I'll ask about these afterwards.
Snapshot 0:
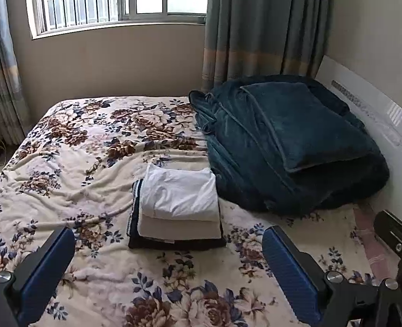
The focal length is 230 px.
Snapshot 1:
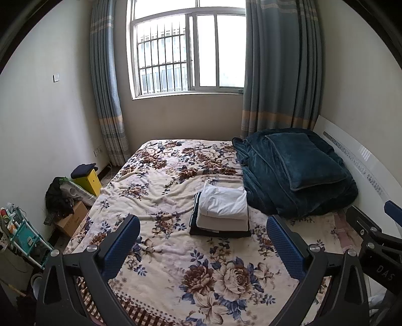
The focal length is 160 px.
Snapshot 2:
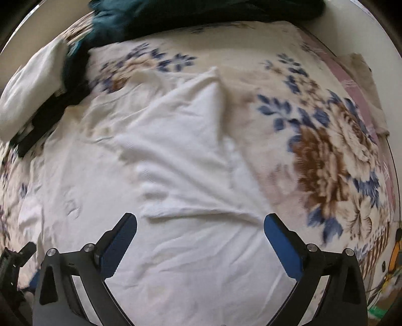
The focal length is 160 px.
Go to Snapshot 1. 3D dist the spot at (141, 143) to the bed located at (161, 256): 1539 mm.
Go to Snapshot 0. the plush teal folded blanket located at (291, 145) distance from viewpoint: 752 mm.
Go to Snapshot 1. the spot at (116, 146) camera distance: 1728 mm.
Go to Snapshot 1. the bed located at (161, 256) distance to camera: 551 mm.
